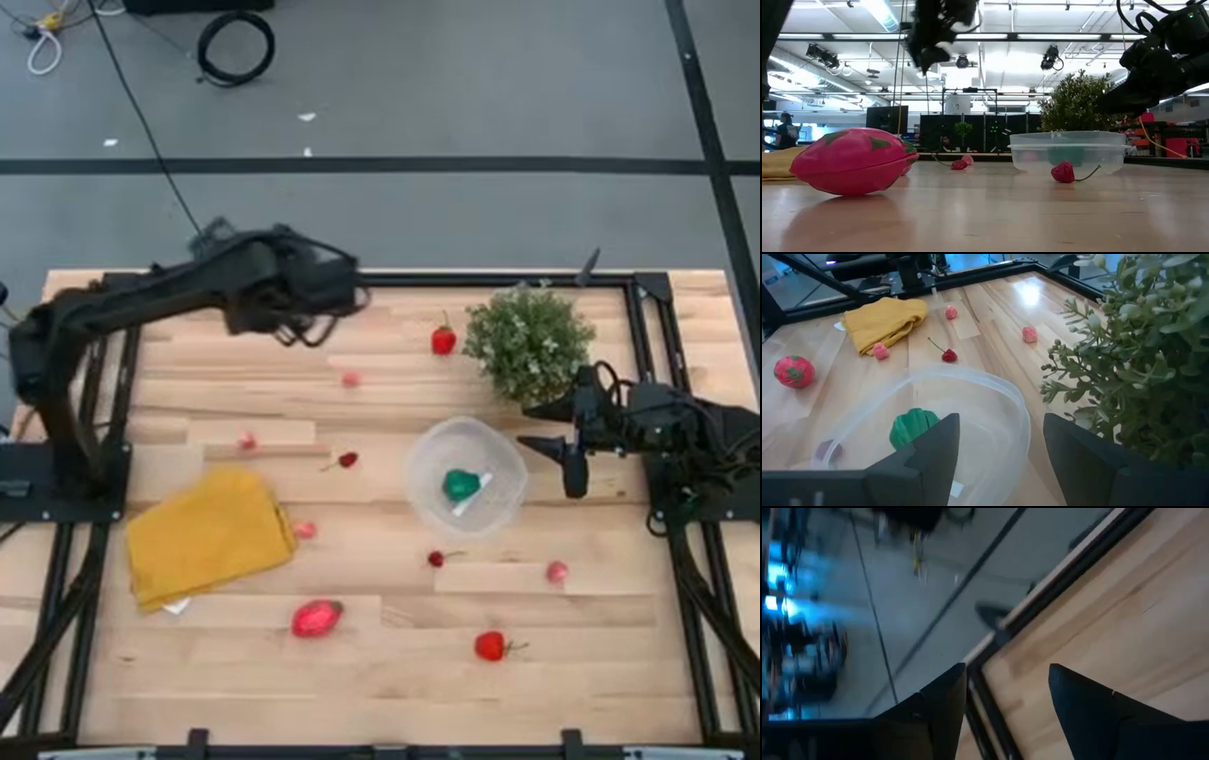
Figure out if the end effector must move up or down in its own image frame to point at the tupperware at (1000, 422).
down
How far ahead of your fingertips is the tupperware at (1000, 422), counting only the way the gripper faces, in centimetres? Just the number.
13.0
